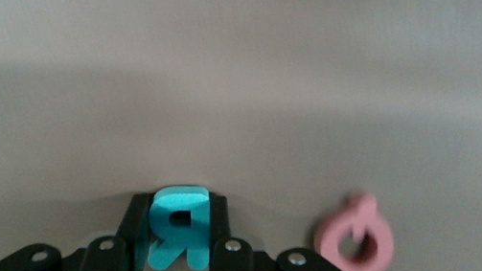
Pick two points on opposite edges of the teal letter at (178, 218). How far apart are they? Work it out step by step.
True size ≈ 2.8 cm
Opposite edges: (178, 186), (178, 257)
Size in pixels = 257 - 186 = 71 px
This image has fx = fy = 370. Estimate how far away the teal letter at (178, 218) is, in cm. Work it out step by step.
Distance from the camera = focal length * true size / size in pixels = 370 * 2.8 / 71 = 14.6 cm
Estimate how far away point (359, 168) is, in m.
0.161
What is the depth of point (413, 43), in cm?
15.5
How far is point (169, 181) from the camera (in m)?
0.157
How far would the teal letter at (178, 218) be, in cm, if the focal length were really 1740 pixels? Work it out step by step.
Distance from the camera = focal length * true size / size in pixels = 1740 * 2.8 / 71 = 68.6 cm
